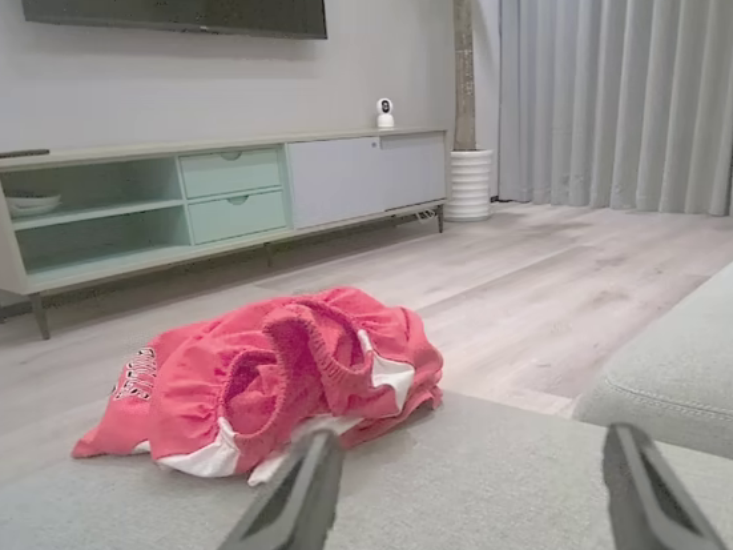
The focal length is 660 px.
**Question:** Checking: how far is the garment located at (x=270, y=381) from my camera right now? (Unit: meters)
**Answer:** Its depth is about 0.435 meters.

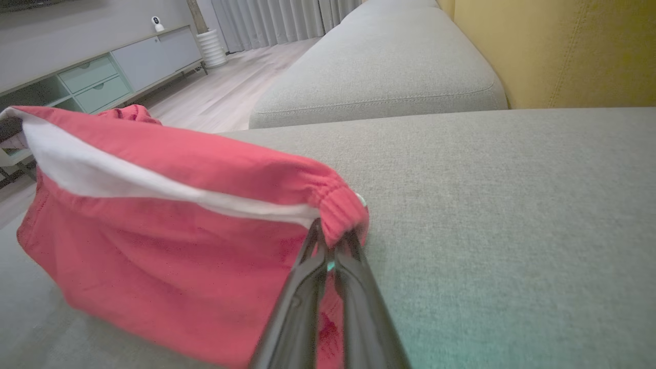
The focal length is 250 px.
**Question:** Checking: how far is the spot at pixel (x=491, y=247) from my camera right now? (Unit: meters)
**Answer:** Its depth is about 0.154 meters.

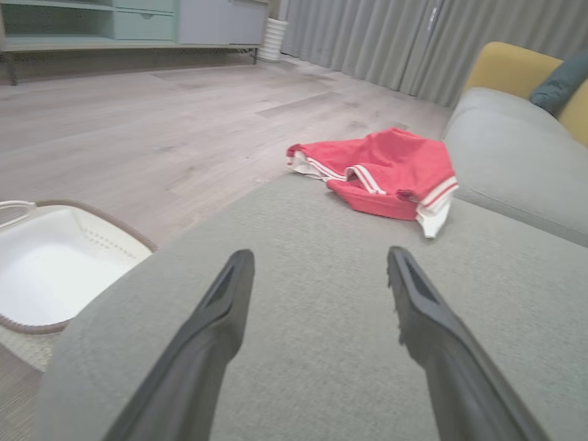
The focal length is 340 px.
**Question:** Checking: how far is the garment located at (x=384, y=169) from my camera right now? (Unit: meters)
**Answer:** Its depth is about 0.452 meters.

